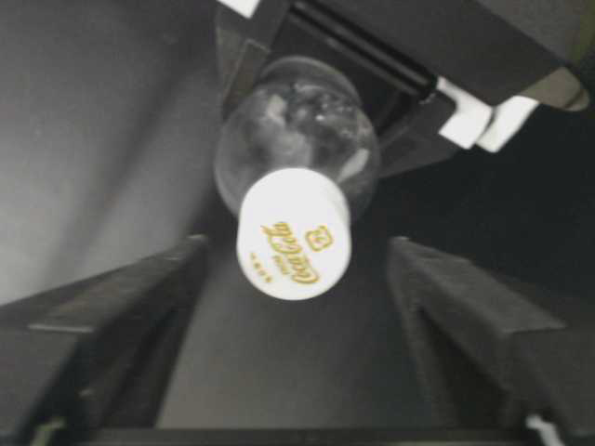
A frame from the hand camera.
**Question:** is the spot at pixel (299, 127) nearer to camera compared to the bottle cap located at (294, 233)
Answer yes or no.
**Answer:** No.

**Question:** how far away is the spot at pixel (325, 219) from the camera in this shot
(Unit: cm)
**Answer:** 16.1 centimetres.

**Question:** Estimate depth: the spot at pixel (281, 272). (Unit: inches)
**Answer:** 6.5 inches.

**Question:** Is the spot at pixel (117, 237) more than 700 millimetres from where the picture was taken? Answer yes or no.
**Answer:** No.

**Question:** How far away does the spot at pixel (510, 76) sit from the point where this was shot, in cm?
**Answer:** 15.8 centimetres.

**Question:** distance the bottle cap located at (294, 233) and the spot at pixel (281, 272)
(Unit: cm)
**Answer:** 1.2 centimetres.

